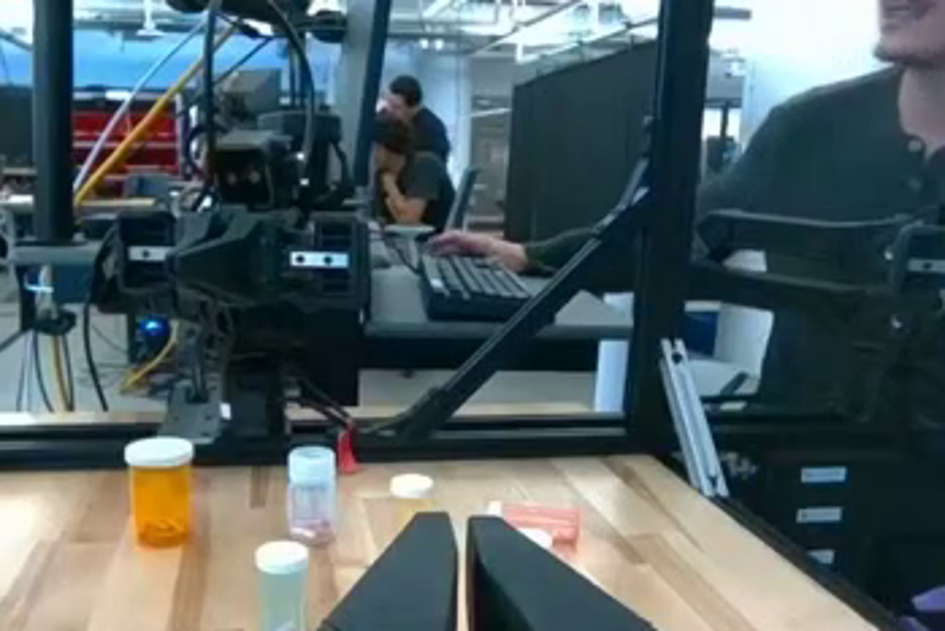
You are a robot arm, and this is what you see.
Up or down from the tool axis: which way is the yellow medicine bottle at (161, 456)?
down

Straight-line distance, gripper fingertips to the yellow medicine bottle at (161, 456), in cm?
40.2

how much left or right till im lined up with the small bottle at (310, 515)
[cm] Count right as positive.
-5.2

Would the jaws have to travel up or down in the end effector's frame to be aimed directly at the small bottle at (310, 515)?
down

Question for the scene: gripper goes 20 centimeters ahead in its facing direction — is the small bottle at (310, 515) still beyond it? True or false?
true

